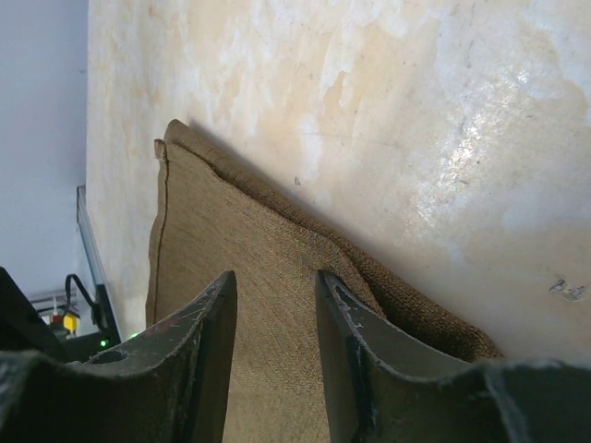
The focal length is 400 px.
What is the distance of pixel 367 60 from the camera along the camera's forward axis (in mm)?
126

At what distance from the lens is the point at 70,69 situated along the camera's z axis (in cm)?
55.5

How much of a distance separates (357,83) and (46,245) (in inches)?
31.00

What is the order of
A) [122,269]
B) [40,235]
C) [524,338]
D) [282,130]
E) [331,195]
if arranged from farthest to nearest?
[40,235] → [122,269] → [282,130] → [331,195] → [524,338]

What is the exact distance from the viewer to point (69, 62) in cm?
54.8

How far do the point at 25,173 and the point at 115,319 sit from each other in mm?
300

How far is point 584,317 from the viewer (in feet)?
0.277

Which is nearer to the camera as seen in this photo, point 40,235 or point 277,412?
point 277,412

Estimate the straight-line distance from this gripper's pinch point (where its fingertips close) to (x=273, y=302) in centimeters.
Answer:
3.2

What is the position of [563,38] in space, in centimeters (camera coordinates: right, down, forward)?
(5.5, -3.8, 8.2)

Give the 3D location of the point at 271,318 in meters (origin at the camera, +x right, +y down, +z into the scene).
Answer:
(-0.011, 0.044, 0.180)

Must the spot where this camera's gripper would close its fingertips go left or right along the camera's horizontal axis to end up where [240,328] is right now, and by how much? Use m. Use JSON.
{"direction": "left", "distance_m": 0.021}

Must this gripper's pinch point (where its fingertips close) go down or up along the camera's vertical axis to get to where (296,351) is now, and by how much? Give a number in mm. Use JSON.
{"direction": "down", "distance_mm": 33}

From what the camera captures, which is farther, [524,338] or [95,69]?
[95,69]

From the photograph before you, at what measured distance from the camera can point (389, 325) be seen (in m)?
0.094

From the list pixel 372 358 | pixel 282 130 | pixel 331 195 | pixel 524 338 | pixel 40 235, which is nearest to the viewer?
pixel 372 358

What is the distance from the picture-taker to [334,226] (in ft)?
0.482

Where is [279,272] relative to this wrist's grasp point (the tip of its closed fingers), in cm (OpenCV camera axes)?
(0.0, 0.0, 2.2)

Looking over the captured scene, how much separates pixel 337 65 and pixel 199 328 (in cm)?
9.8

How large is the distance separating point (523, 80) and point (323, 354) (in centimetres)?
8.9

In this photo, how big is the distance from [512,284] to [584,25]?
2.23 inches

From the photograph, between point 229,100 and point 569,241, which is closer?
point 569,241

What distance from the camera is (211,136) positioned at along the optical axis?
0.225 m

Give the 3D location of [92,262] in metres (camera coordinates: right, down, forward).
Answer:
(-0.324, 0.066, 0.628)

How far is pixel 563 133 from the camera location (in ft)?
0.276

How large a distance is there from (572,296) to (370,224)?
6.0cm

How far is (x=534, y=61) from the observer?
87 mm
